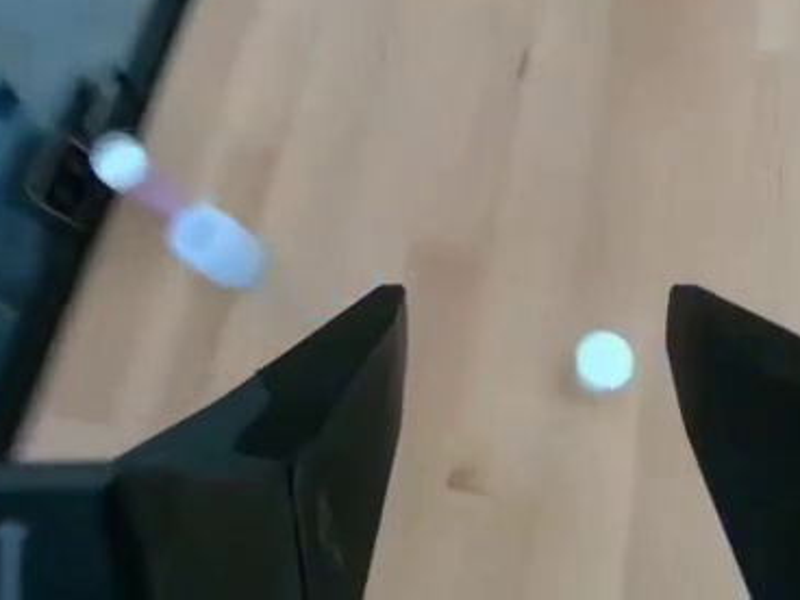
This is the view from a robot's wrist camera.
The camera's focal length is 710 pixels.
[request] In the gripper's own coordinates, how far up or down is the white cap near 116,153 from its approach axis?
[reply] You'd move 4.9 centimetres down.
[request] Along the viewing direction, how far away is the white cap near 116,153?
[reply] Close to 37.7 centimetres.
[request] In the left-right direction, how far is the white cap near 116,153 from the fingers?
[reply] My estimate is 19.9 centimetres to the left.
